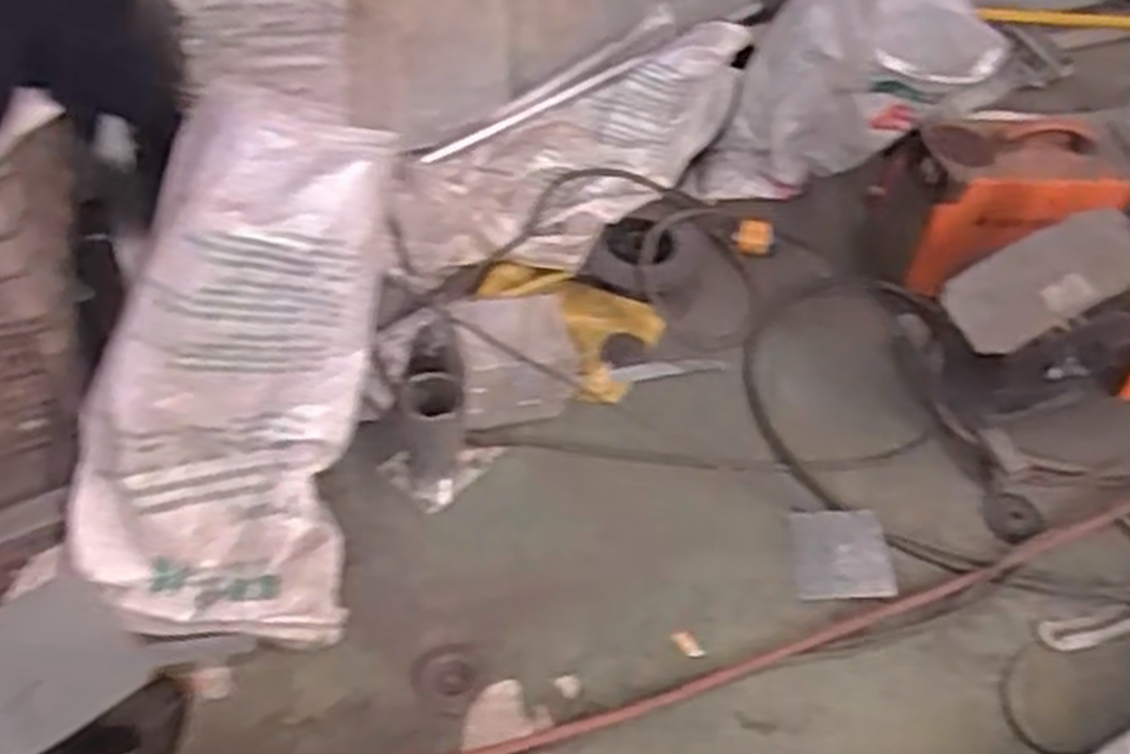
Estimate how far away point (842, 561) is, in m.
1.710
